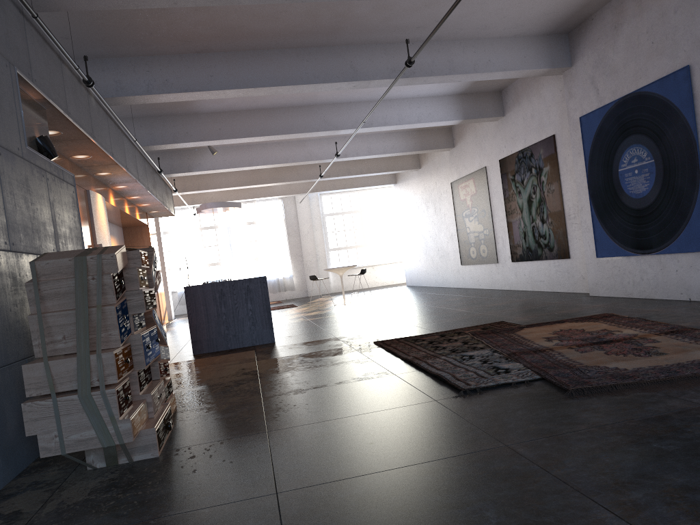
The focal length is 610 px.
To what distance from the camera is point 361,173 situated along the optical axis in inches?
679

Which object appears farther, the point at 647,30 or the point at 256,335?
the point at 256,335

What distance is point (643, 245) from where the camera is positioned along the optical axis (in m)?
7.99

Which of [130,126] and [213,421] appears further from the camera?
[130,126]

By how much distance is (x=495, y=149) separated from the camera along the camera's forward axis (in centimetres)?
1255

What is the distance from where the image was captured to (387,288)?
2093cm

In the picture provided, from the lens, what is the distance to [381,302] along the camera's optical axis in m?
14.1

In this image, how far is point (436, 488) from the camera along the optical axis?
2495 mm

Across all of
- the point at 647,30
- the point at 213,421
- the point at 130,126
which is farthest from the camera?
the point at 130,126

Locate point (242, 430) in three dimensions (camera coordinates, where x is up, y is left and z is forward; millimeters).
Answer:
(-990, 853, 3876)

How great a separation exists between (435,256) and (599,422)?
563 inches

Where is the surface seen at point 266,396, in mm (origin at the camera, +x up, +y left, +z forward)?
(-970, 877, 4850)

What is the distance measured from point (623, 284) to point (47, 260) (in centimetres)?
739

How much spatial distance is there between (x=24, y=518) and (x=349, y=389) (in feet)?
7.89

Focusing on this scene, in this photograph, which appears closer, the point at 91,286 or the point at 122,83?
the point at 91,286

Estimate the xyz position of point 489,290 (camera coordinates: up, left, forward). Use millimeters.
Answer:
(-322, -2526, 13489)

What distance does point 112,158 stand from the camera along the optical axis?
304 inches

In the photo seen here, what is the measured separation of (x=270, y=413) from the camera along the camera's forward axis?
4251 mm

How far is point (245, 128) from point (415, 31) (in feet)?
13.2

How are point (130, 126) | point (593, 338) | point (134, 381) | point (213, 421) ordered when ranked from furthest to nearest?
point (130, 126)
point (593, 338)
point (213, 421)
point (134, 381)

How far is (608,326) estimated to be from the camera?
19.5 ft

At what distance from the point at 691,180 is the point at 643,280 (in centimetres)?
161

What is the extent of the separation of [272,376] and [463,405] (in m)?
2.54
